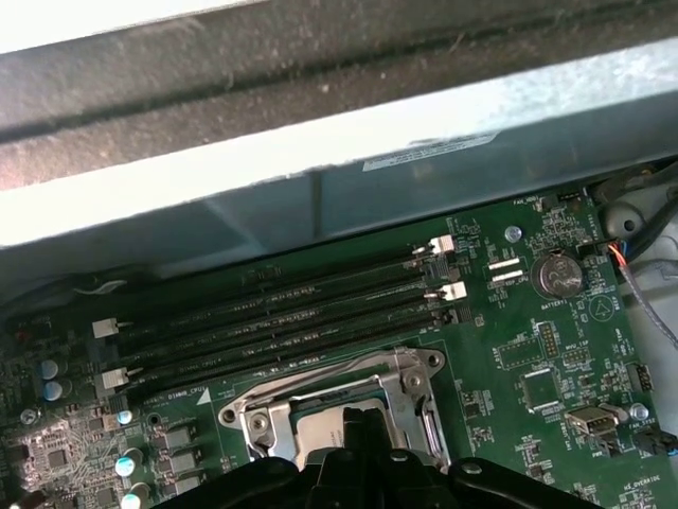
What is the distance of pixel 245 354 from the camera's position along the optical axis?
18.4 centimetres

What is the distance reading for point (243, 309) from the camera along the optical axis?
0.185 meters

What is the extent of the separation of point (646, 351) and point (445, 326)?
110 mm

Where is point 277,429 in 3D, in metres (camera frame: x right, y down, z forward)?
(-0.026, 0.072, 0.176)

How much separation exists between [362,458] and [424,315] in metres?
0.093

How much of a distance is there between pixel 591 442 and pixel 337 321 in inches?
5.12

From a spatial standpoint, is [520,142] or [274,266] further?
[274,266]

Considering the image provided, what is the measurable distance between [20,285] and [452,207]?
169mm

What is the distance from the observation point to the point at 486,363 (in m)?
0.191

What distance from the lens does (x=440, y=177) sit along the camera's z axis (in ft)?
0.399

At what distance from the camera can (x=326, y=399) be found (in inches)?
7.17

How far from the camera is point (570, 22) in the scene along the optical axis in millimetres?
45

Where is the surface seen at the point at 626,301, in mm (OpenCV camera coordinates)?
(147, 22, 213)

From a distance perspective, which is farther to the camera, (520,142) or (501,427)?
(501,427)

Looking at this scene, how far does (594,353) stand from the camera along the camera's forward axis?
0.195 meters

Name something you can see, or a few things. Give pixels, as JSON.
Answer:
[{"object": "case wall", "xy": [319, 180]}]

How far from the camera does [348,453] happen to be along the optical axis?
0.107 meters
